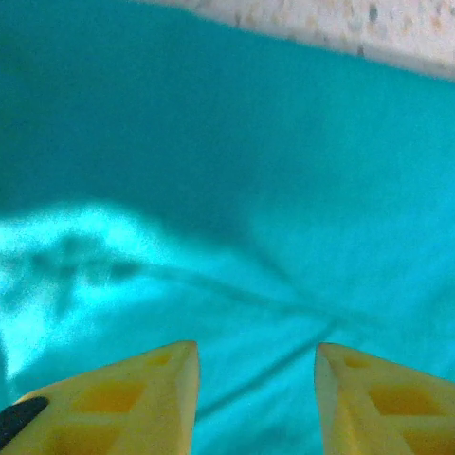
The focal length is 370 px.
Operator: up/down in my cam frame to face the fabric at (172, 175)
Robot: up
Operator: State the lateral offset of the fabric at (172, 175) with respect to the gripper tips. Answer in cm. Roughly is fine.
Robot: left: 3 cm
Operator: What's the approach-axis offset to the fabric at (172, 175) from the fingertips (cm)? Roughly is fine.
Robot: ~4 cm
